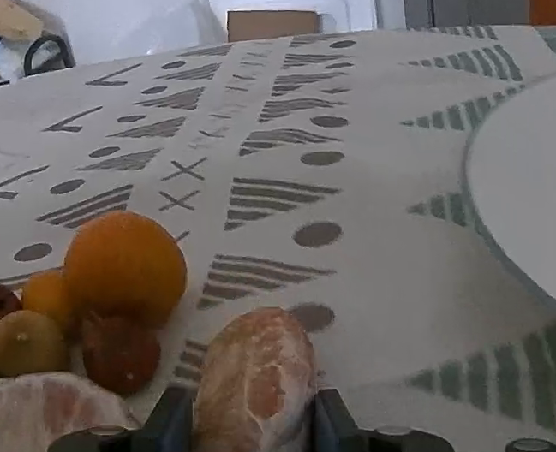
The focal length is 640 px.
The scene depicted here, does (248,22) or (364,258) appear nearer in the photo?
(364,258)

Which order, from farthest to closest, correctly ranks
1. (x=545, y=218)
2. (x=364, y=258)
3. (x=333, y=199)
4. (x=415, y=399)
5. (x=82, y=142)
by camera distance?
1. (x=82, y=142)
2. (x=333, y=199)
3. (x=364, y=258)
4. (x=545, y=218)
5. (x=415, y=399)

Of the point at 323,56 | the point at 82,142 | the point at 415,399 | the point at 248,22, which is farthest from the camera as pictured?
the point at 248,22

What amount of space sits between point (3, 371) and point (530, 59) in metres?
0.34

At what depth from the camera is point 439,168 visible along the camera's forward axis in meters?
0.27

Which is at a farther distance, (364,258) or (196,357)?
(364,258)

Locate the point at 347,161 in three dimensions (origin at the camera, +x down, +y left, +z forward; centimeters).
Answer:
(-2.9, -3.1, 28.5)

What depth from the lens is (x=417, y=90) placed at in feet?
1.14

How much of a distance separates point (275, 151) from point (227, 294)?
3.58 inches

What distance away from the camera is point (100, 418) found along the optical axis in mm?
162

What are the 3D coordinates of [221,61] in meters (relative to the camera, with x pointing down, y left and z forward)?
(-0.120, 0.041, 0.456)

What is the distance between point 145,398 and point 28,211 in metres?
0.15

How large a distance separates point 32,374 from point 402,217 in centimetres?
14.6

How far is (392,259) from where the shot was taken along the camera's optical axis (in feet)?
0.74

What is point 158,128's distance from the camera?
1.199 feet

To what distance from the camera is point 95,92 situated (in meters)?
0.45

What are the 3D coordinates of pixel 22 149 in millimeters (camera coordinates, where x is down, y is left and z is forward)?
(-50, 162, 384)

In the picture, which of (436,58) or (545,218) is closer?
(545,218)

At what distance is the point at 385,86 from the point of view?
0.36 m

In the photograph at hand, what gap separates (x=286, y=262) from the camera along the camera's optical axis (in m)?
0.24

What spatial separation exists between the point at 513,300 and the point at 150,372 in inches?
4.65

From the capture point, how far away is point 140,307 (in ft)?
0.66

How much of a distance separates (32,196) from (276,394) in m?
0.23
